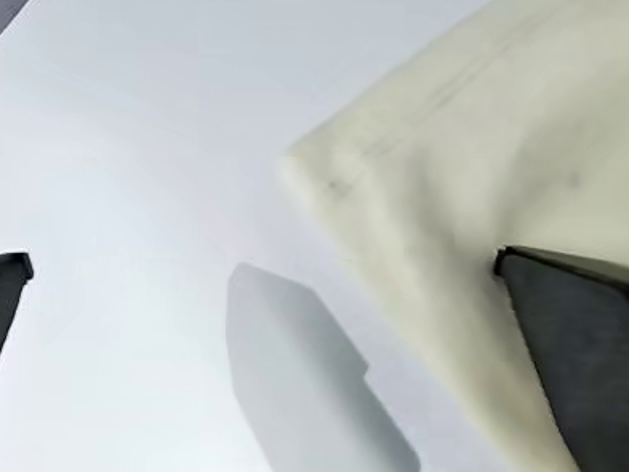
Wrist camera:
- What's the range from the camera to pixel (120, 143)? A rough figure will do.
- Looking through the camera, pixel (120, 143) is about 7in away.
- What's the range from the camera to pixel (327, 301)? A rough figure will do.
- Looking through the camera, pixel (327, 301) is about 5in away.
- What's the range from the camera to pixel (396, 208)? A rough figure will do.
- Looking through the camera, pixel (396, 208) is about 4in away.
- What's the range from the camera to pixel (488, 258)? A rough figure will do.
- Looking through the camera, pixel (488, 258) is about 4in away.
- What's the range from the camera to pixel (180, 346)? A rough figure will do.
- Looking through the camera, pixel (180, 346) is about 5in away.
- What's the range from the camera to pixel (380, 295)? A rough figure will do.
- Looking through the camera, pixel (380, 295) is about 4in away.
